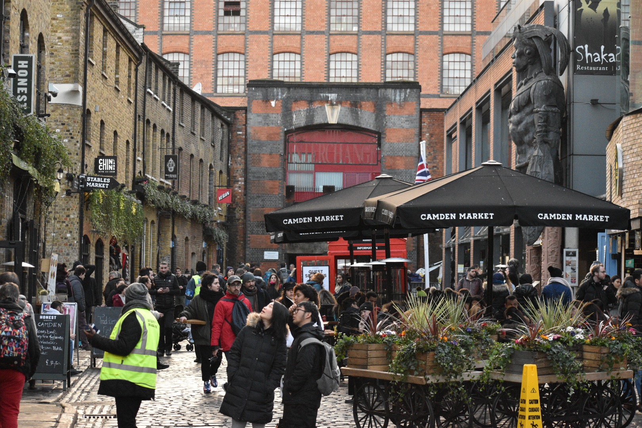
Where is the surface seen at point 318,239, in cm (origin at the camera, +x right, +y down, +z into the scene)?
(-5, 45, 1617)

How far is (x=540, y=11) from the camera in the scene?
81.1 ft

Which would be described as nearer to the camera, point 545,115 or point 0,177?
point 0,177

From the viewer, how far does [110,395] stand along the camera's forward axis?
24.3ft

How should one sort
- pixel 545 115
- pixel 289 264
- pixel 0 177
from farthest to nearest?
pixel 289 264 → pixel 545 115 → pixel 0 177

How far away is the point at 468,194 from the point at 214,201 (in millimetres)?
35843

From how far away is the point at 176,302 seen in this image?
20688mm

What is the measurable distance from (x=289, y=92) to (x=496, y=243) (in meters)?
18.6

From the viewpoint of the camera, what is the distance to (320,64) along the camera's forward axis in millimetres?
56375

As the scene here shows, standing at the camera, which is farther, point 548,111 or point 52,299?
point 548,111

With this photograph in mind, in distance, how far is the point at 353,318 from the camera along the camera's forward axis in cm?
1162

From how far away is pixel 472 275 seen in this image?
58.6ft

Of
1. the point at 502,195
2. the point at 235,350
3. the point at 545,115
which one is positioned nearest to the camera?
the point at 235,350

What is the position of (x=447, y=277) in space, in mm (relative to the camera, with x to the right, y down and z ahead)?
(5657, 2824, 40812)

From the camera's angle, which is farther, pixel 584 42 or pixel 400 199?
pixel 584 42

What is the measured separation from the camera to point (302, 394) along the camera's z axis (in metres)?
6.90

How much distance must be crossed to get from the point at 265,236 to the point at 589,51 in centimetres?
2579

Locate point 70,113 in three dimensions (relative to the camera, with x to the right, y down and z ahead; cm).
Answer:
(-678, -272, 2470)

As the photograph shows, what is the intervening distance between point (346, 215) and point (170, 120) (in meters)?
25.5

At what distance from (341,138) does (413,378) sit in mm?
39048

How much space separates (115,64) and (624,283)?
812 inches

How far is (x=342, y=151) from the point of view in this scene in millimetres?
46656

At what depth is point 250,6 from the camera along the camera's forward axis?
186 ft
